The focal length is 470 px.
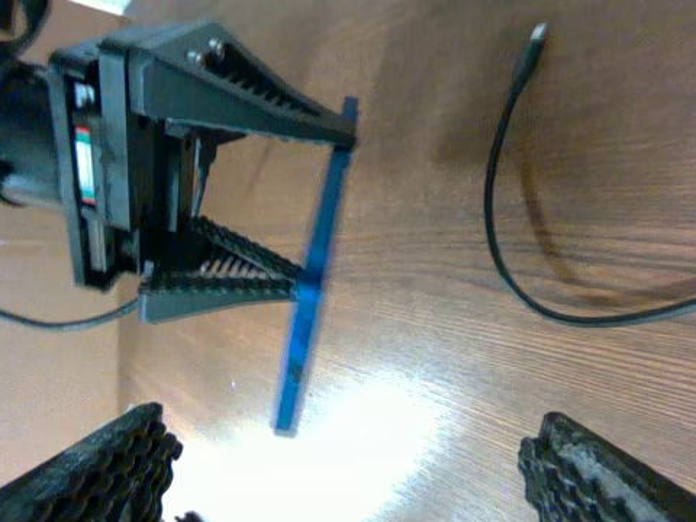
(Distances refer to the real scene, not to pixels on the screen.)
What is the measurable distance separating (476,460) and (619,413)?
0.09m

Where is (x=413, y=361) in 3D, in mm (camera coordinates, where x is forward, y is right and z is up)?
(295, 41, -63)

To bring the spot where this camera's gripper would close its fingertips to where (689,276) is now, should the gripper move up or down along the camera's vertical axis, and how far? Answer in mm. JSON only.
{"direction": "up", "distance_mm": 29}

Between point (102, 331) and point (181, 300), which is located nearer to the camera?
point (181, 300)

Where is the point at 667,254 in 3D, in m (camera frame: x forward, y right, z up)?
(0.187, 0.129, 0.003)

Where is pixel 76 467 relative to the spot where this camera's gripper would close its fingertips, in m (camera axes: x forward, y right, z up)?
(-0.027, -0.040, 0.005)

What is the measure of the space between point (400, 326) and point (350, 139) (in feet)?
0.50

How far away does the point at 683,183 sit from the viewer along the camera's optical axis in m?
0.18

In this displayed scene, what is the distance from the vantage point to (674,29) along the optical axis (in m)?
0.18

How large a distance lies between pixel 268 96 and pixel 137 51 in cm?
5.4

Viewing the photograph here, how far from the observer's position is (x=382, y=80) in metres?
0.32

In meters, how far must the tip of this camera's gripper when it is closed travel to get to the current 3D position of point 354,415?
0.26

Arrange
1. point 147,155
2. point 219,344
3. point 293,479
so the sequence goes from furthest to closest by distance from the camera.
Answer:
point 219,344
point 293,479
point 147,155

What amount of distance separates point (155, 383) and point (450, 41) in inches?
24.84

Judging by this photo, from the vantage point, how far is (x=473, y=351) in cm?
25.9

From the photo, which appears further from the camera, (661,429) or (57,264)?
(57,264)

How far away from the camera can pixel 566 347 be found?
219 millimetres

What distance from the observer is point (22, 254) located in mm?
760

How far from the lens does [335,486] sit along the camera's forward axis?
357 millimetres

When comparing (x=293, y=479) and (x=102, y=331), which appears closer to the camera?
(x=293, y=479)

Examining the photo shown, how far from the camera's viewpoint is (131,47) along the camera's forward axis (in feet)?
0.50

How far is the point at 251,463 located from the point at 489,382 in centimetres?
30.5

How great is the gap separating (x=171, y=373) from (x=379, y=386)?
0.42 m

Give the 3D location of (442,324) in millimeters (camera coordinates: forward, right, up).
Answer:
(277, 56, -37)

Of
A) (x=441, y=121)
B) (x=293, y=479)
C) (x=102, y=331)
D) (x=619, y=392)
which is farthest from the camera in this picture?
(x=102, y=331)

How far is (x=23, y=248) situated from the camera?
29.96 inches

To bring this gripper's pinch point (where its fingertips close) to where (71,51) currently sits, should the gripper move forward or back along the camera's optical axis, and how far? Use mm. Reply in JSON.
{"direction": "forward", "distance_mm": 62}
